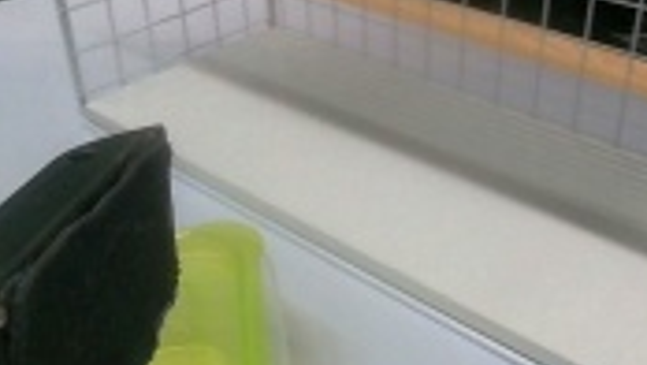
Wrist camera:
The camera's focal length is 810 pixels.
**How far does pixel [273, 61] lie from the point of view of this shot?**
21in.

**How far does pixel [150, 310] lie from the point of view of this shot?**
4in.

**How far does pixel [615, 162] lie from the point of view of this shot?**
16in.

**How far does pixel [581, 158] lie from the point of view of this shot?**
16in.

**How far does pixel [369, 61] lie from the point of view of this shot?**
21in.

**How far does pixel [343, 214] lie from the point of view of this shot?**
15in.

